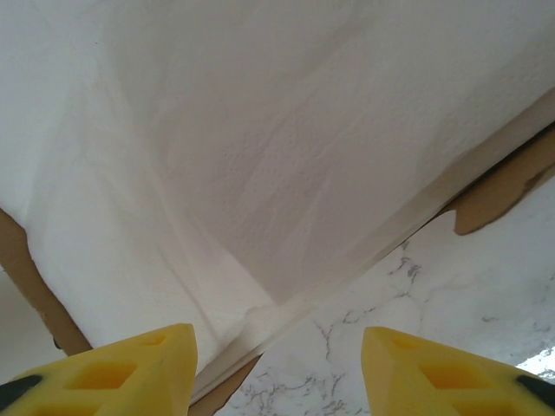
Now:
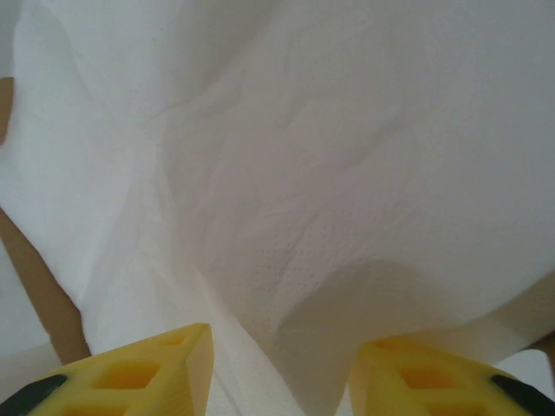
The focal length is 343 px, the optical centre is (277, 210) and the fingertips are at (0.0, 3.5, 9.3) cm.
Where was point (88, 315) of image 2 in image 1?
[33, 231]
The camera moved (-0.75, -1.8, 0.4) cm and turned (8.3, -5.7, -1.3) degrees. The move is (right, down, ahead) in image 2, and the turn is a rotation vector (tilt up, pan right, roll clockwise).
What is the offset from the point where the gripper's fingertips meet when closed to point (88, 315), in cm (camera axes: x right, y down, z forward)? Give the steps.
In image 1: (33, 231)
Lens distortion: small
Corrected for the turn = (33, 231) rotated by (-8.3, 5.7, 1.3) degrees = (77, 274)
Shift in y = 274 - 315 = -41 px
Pixels from centre = 274 - 210 = 64 px
Depth = (focal length * move down - pixels from centre * move ahead) / shift = (343 * (-1.8) - 64 * 0.4) / (-41) = (-617.4 - 25.6) / (-41) = -643 / (-41) = 15.7 cm
Right of the camera = (x - centre x) * depth / focal length = (88 - 277) * 15.7 / 343 = -8.7 cm
Down from the camera = (y - centre y) * depth / focal length = (315 - 210) * 15.7 / 343 = 4.8 cm
From the fingertips = (right, down, depth) - fingertips = (-8.7, 4.8, 15.7) - (0.0, 3.5, 9.3) = (-8.7, 1.3, 6.4) cm
Between the fingers? no
